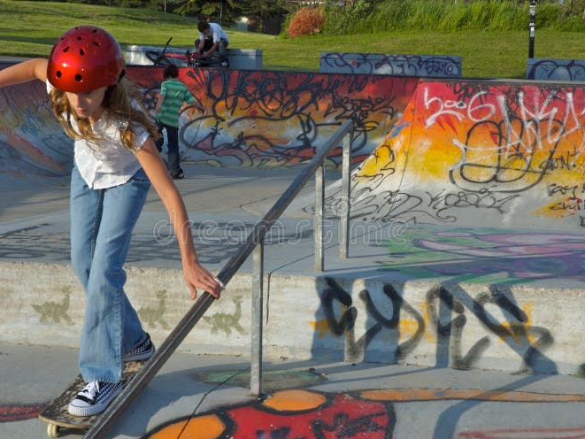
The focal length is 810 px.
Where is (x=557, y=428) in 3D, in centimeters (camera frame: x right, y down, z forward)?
(103, 81, 314)

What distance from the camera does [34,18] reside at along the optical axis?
4428cm

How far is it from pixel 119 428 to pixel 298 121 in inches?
411

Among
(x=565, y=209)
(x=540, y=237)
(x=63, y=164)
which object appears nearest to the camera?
(x=540, y=237)

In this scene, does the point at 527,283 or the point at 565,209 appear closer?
the point at 527,283

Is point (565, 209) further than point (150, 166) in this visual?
Yes

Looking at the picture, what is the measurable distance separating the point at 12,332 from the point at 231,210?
4852 mm

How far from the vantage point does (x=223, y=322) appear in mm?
3994

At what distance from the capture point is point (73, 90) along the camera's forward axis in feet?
9.11

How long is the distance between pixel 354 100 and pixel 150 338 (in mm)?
9809

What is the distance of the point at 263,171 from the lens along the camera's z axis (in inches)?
486

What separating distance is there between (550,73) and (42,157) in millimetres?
18024

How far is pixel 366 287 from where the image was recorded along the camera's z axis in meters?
3.82

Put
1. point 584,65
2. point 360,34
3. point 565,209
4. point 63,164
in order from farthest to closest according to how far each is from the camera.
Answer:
point 360,34 → point 584,65 → point 63,164 → point 565,209

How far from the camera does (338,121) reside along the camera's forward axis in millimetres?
13178

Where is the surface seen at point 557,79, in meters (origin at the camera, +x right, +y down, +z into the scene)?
(8.38, -4.44, 25.67)

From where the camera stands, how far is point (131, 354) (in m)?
3.50

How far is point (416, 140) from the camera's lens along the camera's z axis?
8.41 m

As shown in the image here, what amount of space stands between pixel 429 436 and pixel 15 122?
1066 centimetres

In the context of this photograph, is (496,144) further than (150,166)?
Yes

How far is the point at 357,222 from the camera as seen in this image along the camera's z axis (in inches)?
251

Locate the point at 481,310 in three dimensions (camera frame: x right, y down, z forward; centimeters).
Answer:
(88, 42, 375)

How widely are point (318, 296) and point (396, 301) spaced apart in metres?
0.37
